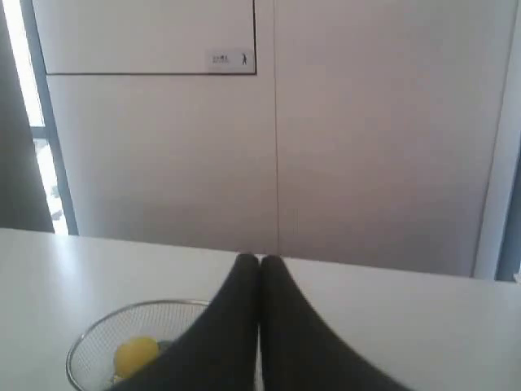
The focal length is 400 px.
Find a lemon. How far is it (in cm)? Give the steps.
Position in the image: (133, 354)
Endpoints: (114, 368), (154, 339)
Span in pixels = sqrt((154 - 114)**2 + (368 - 339)**2) = 49 px
Actual span ~ 6.8 cm
Distance from the camera = focal length * actual span / span in pixels = 400 * 6.8 / 49 = 55.5 cm
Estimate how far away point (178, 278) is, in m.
0.848
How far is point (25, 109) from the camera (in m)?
1.272
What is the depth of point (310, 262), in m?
0.867
